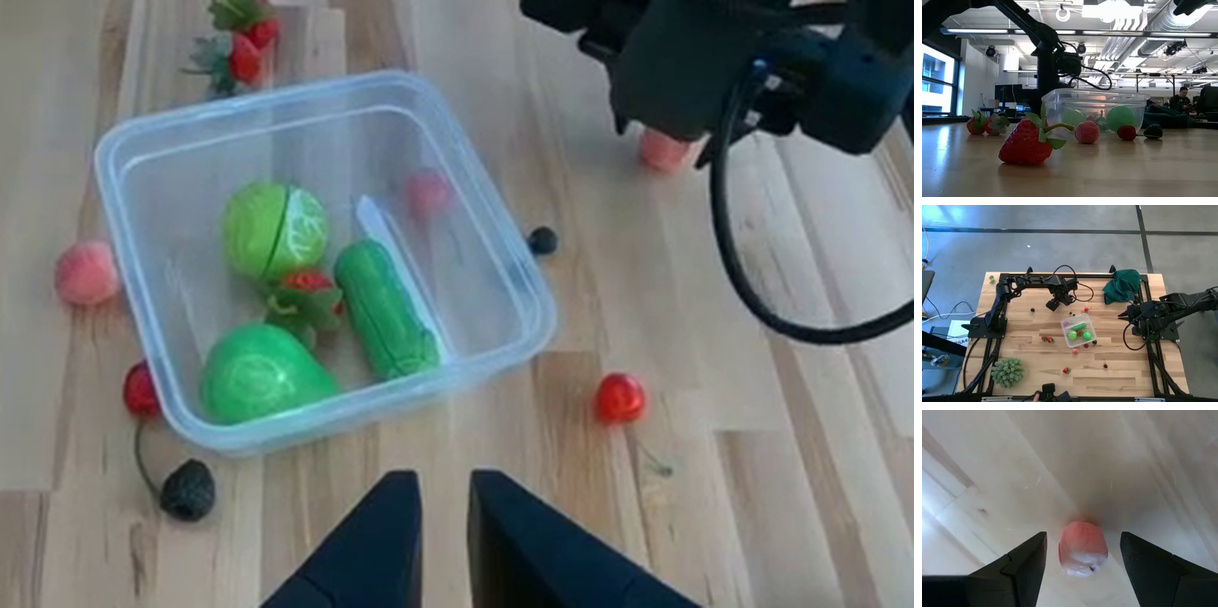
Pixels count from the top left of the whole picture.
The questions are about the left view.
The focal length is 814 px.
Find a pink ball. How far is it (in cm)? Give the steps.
Position in the image: (85, 273)
Edges: (74, 246), (94, 306)
Apparent span = √((94 − 74)² + (306 − 246)²) = 63 px
True span ≈ 3.1 cm
Depth = focal length × true span / apparent span = 814 × 3.1 / 63 = 40.1 cm
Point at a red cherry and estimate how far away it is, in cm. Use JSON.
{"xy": [619, 396], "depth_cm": 39.1}
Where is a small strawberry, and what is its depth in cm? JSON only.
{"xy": [303, 297], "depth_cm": 39.3}
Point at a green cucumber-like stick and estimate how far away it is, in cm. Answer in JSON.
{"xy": [382, 310], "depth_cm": 38.6}
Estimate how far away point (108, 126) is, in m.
0.45
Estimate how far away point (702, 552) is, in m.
0.38
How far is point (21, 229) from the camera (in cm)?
41.3
